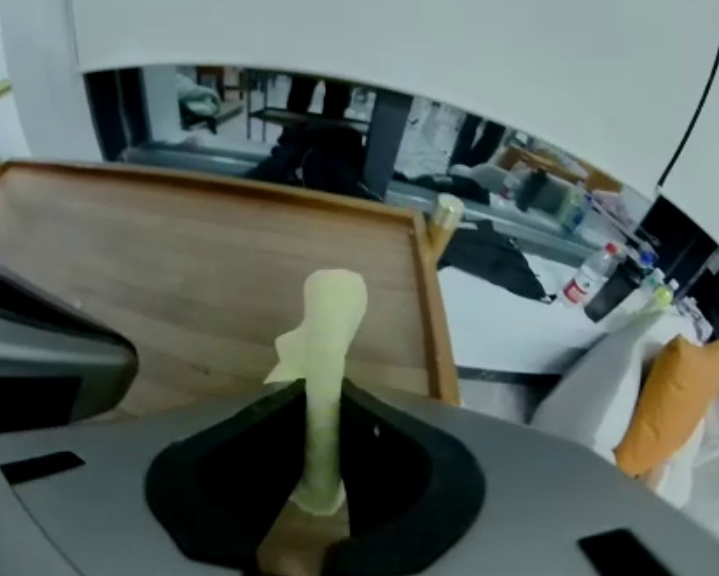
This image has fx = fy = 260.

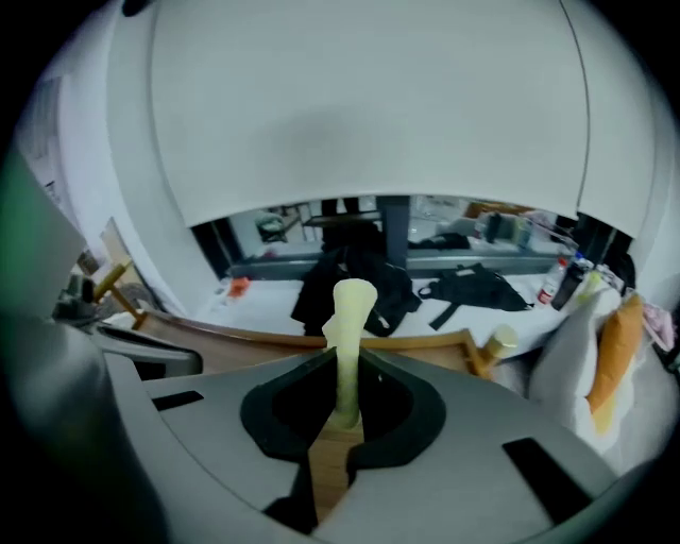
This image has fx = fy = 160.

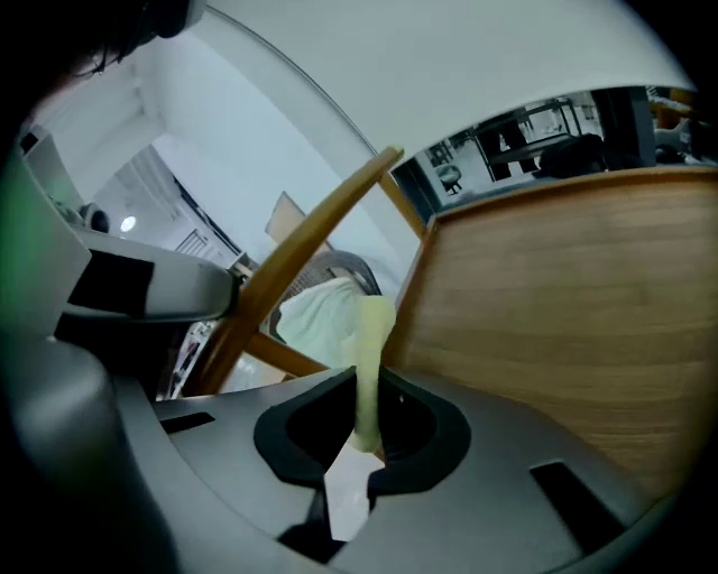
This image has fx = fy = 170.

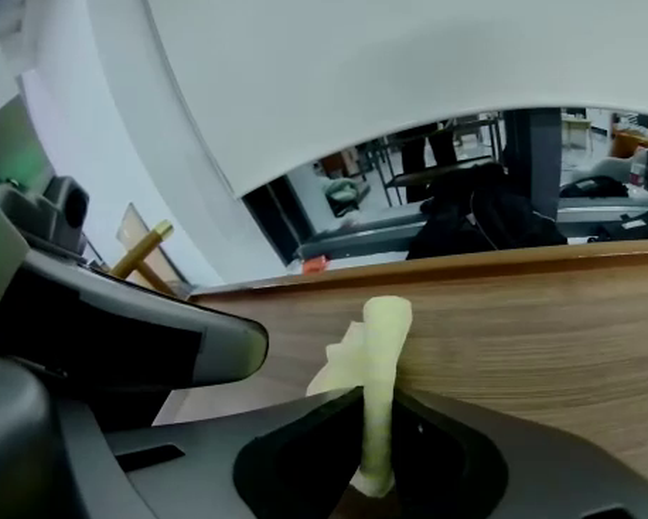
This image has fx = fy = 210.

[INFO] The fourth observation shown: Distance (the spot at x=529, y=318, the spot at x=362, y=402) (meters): 0.101
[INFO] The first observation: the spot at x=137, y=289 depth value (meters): 0.153
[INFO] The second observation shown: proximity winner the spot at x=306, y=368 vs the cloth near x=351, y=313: spot at x=306, y=368
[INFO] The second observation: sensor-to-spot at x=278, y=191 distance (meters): 0.417
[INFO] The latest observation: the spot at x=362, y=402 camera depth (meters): 0.087
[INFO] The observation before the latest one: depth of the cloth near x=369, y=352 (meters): 0.098
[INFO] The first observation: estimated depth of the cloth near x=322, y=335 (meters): 0.107
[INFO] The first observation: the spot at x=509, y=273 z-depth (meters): 0.666
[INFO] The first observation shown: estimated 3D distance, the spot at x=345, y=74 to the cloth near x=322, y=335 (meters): 0.529
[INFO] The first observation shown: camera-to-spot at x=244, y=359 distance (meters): 0.148
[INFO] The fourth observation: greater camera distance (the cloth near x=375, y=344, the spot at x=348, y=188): spot at x=348, y=188
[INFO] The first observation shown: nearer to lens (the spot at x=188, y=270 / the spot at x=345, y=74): spot at x=188, y=270
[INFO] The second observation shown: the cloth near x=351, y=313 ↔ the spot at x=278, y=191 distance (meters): 0.450
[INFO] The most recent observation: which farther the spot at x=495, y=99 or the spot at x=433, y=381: spot at x=495, y=99
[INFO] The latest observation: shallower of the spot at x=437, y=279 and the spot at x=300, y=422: spot at x=300, y=422
